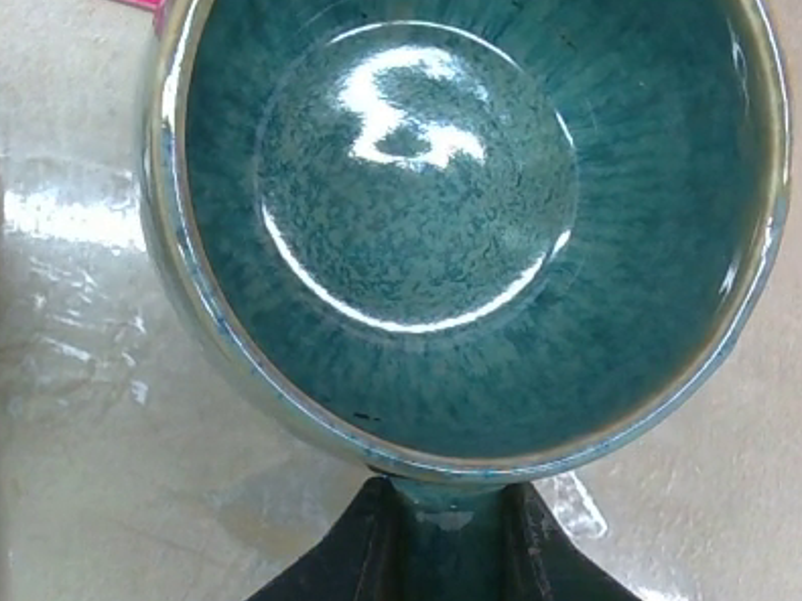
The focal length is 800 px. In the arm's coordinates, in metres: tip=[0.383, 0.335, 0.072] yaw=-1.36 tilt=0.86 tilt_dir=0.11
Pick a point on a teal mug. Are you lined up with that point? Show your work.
Teal mug: pixel (465, 147)
Going straight down, the gripper lands at: (453, 500)
Offset right in the picture: about 0.002 m
Offset up in the picture: about 0.066 m
Picture right, in the arm's axes = (cos(yaw), sin(yaw)) = (cos(-1.36), sin(-1.36)) = (0.209, -0.978)
Picture up, in the arm's axes = (-sin(yaw), cos(yaw)) = (0.978, 0.209)
Move = offset right * picture right + offset up * picture up = 0.002 * (0.209, -0.978) + 0.066 * (0.978, 0.209) = (0.065, 0.012) m
Goal = tip + move = (0.383, 0.335) + (0.065, 0.012) = (0.448, 0.347) m
Distance to move = sqrt(0.065^2 + 0.012^2) = 0.066 m
Lined up (within 0.02 m)? 0.066 >= 0.02, so no
